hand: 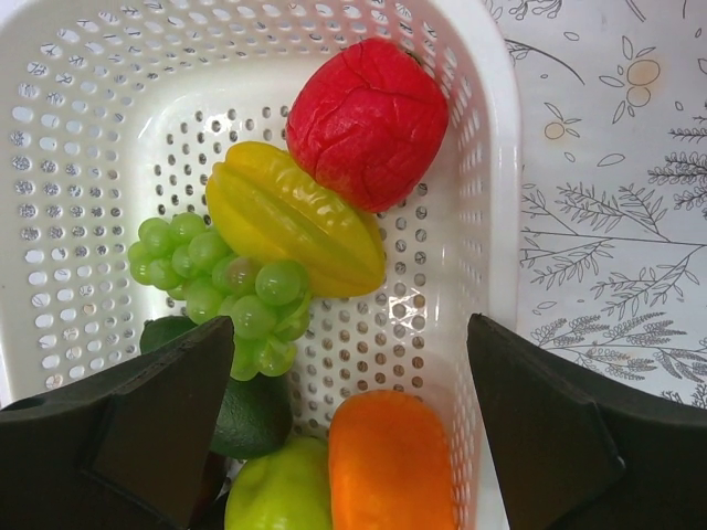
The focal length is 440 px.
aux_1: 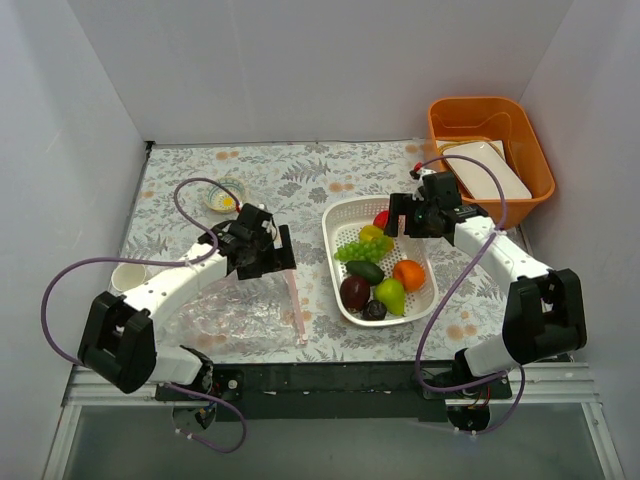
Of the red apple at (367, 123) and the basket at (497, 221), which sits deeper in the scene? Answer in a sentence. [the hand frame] The red apple is deeper.
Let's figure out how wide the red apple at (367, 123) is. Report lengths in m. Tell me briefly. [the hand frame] 0.059 meters, roughly.
